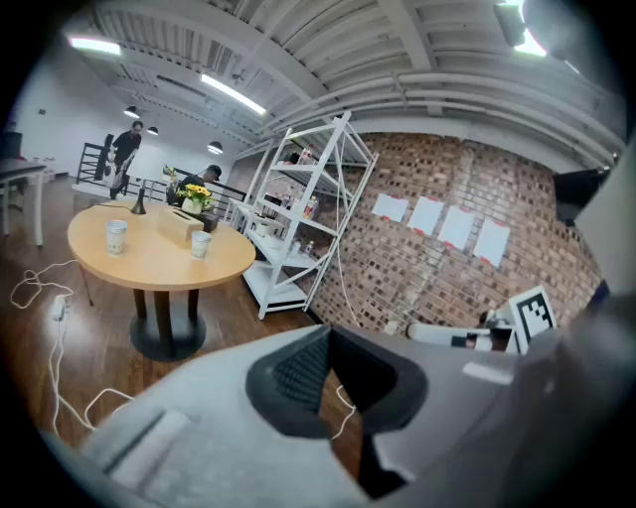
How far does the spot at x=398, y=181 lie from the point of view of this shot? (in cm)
119 cm
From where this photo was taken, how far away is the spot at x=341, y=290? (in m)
1.41 m
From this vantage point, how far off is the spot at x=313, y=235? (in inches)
70 in
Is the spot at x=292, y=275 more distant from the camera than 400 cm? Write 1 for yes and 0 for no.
0
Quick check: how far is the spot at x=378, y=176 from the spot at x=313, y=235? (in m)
0.96 m
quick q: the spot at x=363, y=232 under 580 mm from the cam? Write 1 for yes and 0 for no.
0
